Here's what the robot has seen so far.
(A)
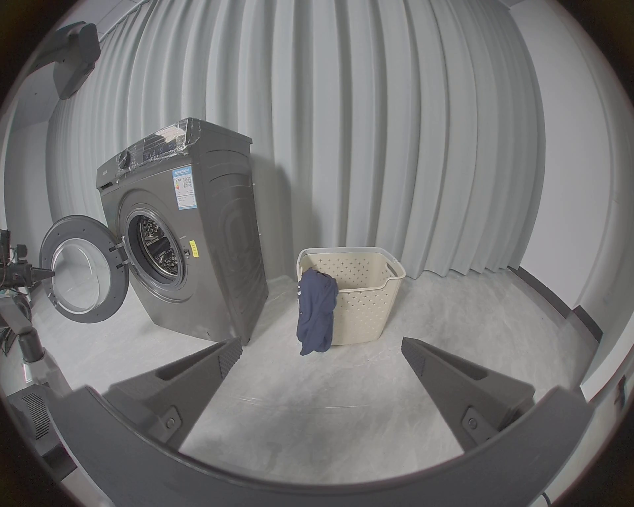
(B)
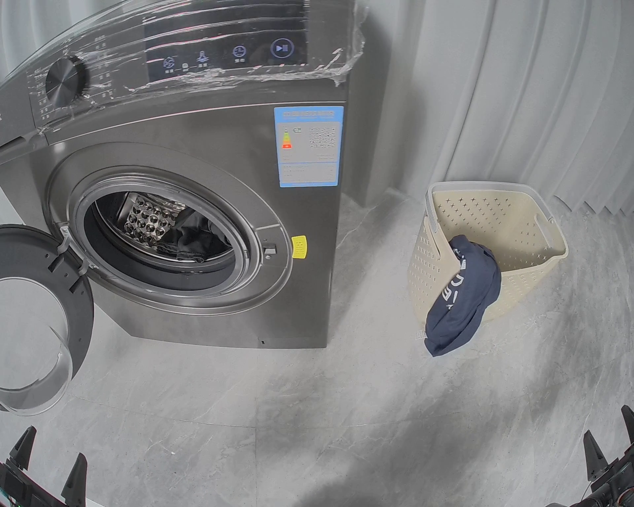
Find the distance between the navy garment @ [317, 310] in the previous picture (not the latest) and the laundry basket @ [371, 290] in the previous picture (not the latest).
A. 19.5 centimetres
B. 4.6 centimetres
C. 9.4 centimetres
A
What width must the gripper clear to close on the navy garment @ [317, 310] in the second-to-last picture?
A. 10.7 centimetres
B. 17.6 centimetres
A
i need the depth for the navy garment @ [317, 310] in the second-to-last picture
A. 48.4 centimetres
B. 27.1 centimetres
A
